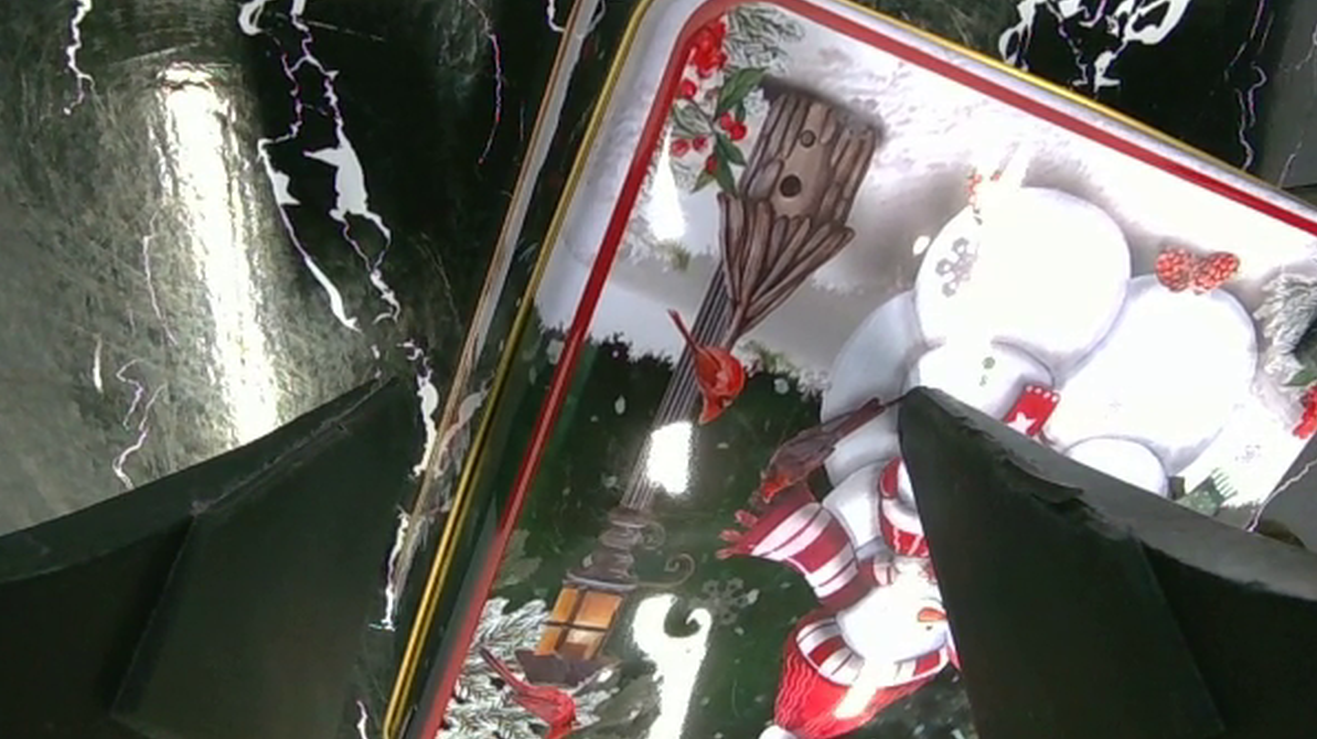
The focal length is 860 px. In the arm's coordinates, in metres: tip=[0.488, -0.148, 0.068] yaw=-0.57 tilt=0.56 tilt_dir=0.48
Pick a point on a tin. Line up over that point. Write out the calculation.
Tin: pixel (819, 212)
Where the gripper would land: (656, 399)
Offset right in the picture ≈ 0.021 m
Offset up in the picture ≈ 0.036 m
Picture right, in the arm's axes = (cos(yaw), sin(yaw)) = (cos(-0.57), sin(-0.57)) = (0.842, -0.540)
Picture up, in the arm's axes = (-sin(yaw), cos(yaw)) = (0.540, 0.842)
Move = offset right × picture right + offset up × picture up = 0.021 × (0.842, -0.540) + 0.036 × (0.540, 0.842) = (0.037, 0.019) m
Target = tip + move = (0.488, -0.148) + (0.037, 0.019) = (0.525, -0.129) m
Distance to move = √(0.037² + 0.019²) = 0.042 m
Lined up before the move (within 0.02 m)? 0.042 ≥ 0.02, so no
